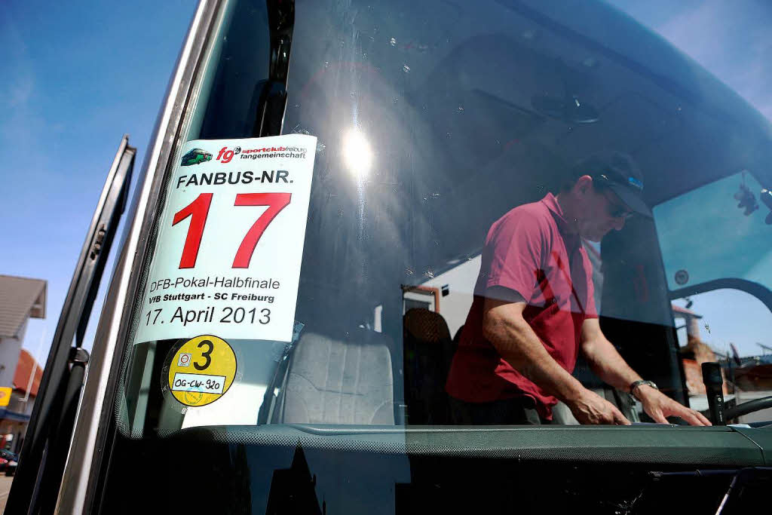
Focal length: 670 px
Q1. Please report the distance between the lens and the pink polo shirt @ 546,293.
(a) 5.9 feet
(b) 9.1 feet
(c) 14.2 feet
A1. (a) 5.9 feet

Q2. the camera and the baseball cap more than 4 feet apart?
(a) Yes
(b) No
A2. (a) Yes

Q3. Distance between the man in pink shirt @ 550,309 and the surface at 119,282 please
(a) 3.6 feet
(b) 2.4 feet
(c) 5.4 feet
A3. (a) 3.6 feet

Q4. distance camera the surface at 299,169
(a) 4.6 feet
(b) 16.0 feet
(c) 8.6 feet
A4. (a) 4.6 feet

